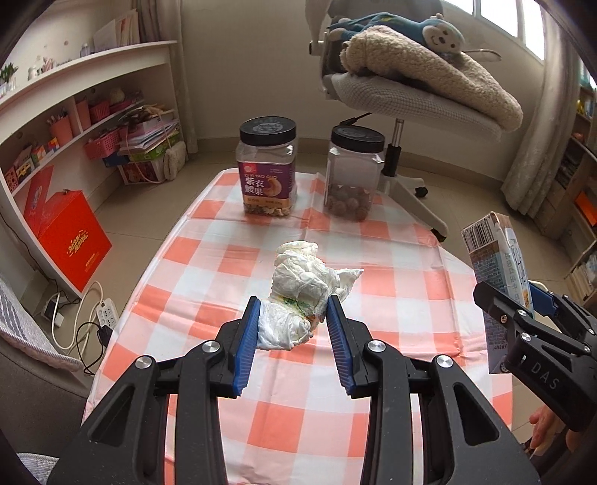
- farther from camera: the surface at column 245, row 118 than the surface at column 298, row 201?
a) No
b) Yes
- b
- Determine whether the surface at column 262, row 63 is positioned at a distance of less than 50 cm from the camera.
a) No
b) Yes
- a
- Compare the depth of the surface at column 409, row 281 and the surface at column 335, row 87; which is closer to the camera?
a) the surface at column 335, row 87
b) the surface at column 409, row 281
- b
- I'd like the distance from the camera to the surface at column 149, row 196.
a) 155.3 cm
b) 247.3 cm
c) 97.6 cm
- c
